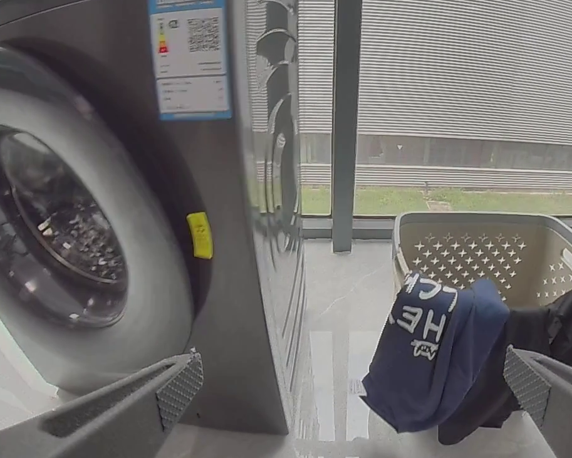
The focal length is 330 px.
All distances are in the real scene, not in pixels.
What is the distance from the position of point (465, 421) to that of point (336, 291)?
533 mm

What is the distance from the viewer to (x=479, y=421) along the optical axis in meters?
0.463

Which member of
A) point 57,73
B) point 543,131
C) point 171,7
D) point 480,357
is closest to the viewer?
point 171,7

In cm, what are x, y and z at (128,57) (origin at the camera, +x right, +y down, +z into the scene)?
(-14.3, -14.3, 25.4)

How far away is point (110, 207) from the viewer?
310mm

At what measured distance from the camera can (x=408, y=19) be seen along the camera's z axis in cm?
82.8

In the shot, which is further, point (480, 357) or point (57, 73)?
point (480, 357)

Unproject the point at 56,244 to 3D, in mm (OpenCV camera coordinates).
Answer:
(-398, 34, 523)

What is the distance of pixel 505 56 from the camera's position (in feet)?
2.707

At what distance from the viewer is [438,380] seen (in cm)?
40.6

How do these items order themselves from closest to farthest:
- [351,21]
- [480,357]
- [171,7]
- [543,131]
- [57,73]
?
[171,7] < [57,73] < [480,357] < [351,21] < [543,131]

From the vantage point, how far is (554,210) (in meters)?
1.088

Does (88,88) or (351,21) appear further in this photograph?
(351,21)

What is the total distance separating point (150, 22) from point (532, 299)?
0.852 metres

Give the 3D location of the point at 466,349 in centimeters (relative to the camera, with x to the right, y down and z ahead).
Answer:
(23.4, 16.9, 38.4)

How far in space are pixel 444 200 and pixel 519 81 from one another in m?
0.522

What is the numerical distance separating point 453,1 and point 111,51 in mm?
1001

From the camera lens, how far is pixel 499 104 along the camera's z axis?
914 millimetres

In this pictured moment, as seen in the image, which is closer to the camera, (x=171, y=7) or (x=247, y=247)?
(x=171, y=7)

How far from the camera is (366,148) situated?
107.5 cm

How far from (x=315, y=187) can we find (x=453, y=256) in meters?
0.601

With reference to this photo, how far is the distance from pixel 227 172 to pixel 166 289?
0.143 meters

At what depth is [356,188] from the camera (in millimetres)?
1160
